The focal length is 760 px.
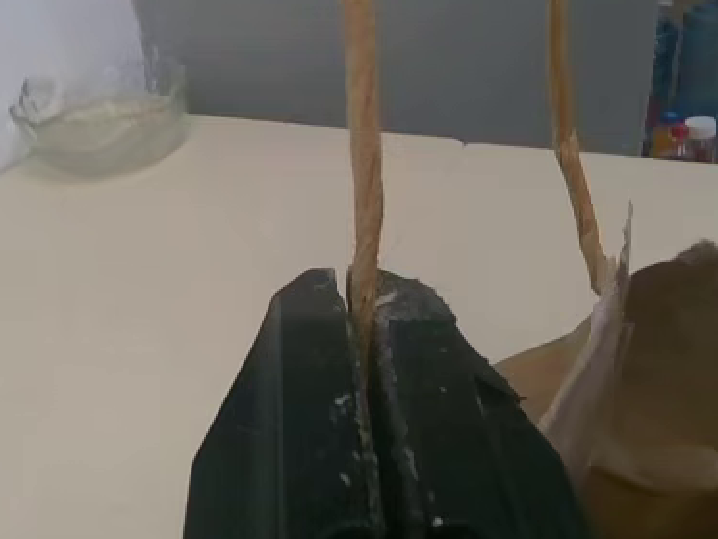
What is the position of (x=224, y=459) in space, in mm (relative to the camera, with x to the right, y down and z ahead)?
(-12, 16, 66)

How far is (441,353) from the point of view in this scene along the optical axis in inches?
2.96

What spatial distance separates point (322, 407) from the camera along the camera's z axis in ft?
0.221

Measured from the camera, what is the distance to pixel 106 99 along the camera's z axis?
80.8cm

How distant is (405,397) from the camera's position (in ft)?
0.225

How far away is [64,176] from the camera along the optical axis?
692 mm

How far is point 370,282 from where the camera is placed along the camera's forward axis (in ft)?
0.287

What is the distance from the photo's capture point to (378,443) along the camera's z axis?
70 millimetres

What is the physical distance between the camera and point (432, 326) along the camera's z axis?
79 millimetres

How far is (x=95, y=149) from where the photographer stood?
2.246ft
